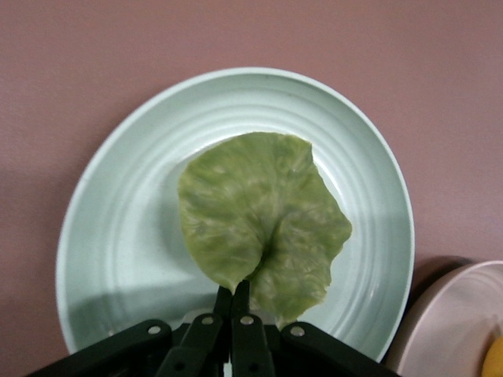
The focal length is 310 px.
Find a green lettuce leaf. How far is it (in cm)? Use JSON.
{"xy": [264, 223], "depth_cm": 15.6}
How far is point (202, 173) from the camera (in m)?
0.150
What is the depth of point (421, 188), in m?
0.237
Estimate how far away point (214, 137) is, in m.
0.164
